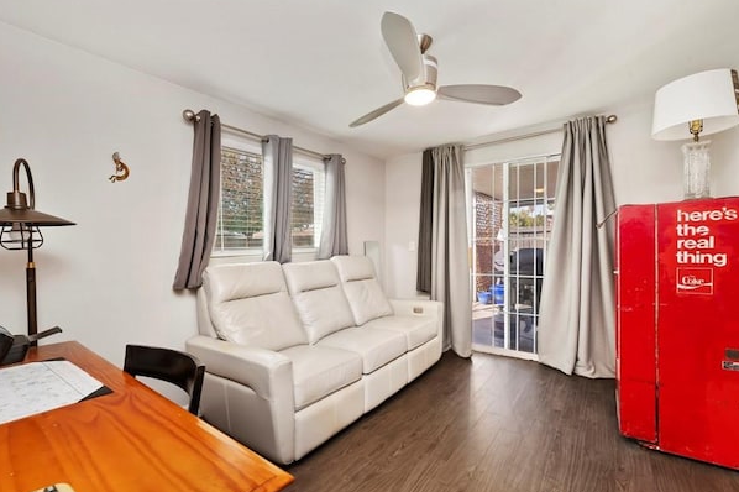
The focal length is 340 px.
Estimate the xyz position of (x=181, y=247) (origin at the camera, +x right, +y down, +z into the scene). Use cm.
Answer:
(-133, 1, 236)

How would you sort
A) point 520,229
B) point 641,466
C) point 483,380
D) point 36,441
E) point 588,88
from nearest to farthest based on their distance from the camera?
point 36,441 → point 641,466 → point 588,88 → point 483,380 → point 520,229

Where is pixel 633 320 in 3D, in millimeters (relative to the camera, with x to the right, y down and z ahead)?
(1587, 451, 2021)

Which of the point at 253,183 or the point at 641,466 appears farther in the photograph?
the point at 253,183

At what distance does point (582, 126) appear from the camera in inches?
120

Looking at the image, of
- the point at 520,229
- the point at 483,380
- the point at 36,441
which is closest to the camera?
the point at 36,441

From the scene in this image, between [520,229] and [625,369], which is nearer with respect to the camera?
[625,369]

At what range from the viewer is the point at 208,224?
2447 mm

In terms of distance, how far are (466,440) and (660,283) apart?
1471 mm

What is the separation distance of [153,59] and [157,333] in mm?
1724

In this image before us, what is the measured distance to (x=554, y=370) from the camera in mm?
3178

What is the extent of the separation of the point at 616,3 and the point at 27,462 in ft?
8.76

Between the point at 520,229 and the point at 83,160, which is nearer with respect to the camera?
the point at 83,160

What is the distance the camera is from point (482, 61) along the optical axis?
6.93 ft

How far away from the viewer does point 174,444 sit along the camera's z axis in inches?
30.9

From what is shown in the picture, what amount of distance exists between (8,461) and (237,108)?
101 inches

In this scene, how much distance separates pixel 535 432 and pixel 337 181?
8.91ft

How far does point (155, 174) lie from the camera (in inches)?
88.3

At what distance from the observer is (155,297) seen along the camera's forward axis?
223 cm

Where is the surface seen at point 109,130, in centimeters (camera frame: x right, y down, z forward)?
(-158, -70, 204)

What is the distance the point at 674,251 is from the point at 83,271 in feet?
11.1

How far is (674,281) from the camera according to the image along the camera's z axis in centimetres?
190

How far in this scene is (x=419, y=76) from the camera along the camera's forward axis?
1693 millimetres
